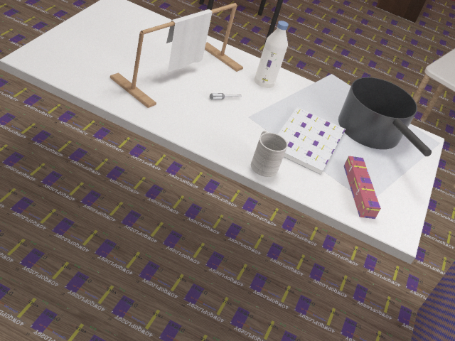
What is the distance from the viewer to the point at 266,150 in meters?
1.49

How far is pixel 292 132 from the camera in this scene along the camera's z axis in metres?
1.68

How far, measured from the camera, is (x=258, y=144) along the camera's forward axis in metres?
1.51

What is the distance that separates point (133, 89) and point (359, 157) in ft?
2.10

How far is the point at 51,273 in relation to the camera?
6.742 feet

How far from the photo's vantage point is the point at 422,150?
1.55 m

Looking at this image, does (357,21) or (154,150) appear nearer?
(154,150)

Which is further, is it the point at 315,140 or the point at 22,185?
the point at 22,185

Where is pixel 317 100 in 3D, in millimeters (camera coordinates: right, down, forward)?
(277, -215, 1866)

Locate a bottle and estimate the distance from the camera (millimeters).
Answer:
(272, 57), 1781 millimeters

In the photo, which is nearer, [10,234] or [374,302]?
[10,234]

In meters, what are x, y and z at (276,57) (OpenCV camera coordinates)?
(0.145, -0.331, 1.782)

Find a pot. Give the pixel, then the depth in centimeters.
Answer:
[375, 123], 169.0 centimeters

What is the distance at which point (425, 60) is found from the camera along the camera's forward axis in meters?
3.93

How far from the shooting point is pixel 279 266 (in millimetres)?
2321

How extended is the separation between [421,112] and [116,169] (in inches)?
72.34

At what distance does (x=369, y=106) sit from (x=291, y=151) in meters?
0.41

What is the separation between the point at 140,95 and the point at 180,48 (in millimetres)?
183

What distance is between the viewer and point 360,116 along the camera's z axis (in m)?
1.70
